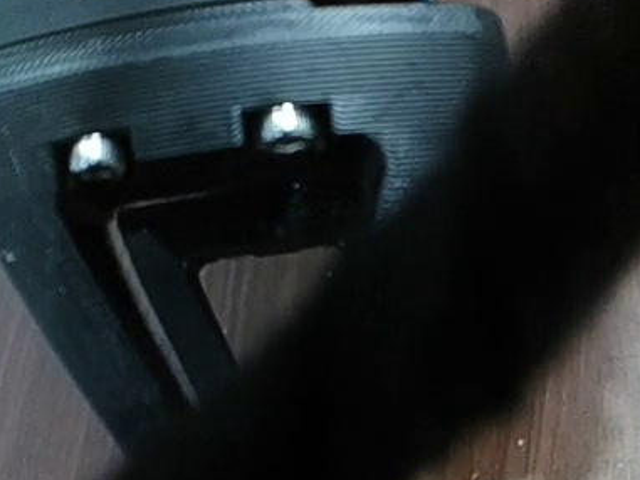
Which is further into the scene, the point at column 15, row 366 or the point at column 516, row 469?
point at column 15, row 366
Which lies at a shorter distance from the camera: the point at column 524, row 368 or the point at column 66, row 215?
point at column 66, row 215
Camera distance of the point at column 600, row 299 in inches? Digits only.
7.4
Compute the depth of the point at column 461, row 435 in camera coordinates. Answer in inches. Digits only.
7.4
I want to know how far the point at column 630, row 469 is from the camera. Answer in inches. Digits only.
6.2
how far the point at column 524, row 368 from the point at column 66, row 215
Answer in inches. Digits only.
6.7
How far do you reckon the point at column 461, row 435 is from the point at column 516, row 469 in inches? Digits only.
0.9
